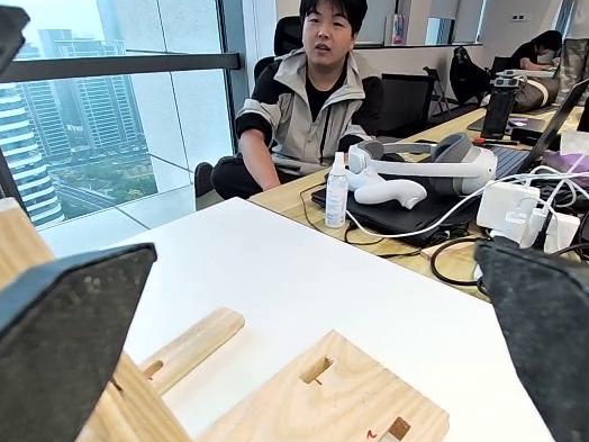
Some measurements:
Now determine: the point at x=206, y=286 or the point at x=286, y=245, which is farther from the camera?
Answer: point at x=286, y=245
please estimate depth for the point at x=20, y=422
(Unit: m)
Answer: 0.05
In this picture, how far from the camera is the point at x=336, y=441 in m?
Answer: 0.26
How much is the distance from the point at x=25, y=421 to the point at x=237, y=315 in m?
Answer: 0.35
